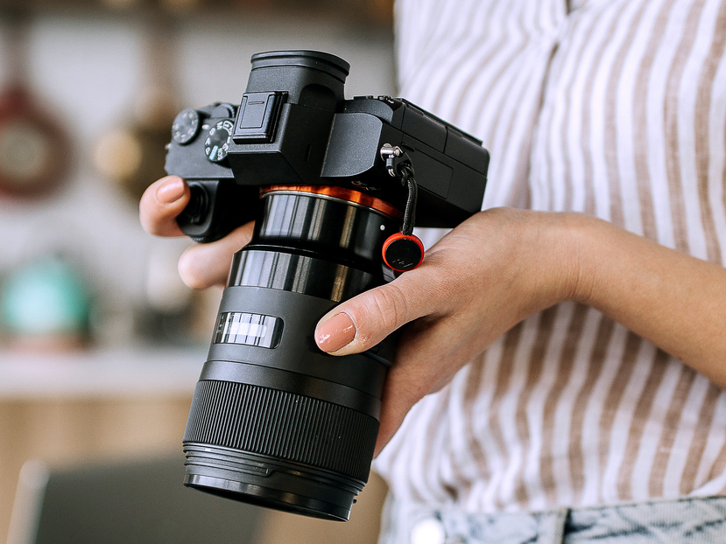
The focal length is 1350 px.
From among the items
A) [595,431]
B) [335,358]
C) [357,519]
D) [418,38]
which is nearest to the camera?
[335,358]

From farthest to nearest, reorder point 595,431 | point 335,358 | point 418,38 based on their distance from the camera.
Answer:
point 418,38 → point 595,431 → point 335,358

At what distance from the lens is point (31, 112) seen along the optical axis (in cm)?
379

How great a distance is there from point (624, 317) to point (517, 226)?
2.8 inches

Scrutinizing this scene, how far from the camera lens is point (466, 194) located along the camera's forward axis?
647 millimetres

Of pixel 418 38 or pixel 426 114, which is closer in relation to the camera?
pixel 426 114

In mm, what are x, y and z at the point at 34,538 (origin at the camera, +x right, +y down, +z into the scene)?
(-290, 236, 1208)

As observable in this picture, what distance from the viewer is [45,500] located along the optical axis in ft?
3.96

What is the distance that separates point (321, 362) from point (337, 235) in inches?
2.4

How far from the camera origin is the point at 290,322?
1.94 ft

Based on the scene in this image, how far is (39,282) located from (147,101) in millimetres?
669

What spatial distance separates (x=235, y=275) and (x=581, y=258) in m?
0.16

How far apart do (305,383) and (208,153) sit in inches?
5.4

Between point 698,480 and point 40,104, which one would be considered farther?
point 40,104

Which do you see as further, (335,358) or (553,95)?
(553,95)

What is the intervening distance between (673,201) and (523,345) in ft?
0.37

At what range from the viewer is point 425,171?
614 mm

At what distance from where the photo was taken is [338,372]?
0.58 meters

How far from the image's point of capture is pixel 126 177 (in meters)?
3.86

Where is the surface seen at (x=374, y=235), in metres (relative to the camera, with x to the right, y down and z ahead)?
(0.01, -0.02, 0.61)

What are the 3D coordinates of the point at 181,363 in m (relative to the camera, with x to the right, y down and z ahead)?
(-0.45, 0.23, 3.42)

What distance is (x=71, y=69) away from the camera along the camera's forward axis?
12.7 feet

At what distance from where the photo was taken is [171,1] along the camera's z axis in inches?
144
